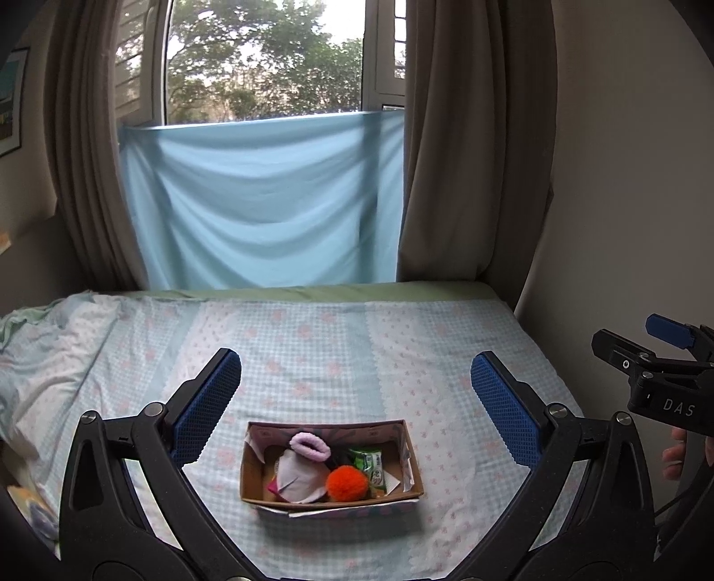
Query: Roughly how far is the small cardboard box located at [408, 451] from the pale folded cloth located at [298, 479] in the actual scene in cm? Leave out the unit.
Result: 21.3
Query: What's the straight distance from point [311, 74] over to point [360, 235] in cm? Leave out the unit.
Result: 70.8
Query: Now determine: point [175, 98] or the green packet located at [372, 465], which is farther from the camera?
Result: point [175, 98]
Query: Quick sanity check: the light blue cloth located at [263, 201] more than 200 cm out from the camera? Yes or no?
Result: No
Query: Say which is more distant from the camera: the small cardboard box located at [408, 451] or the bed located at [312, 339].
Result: bed
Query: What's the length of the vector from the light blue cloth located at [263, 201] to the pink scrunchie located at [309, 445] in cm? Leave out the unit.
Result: 90.2
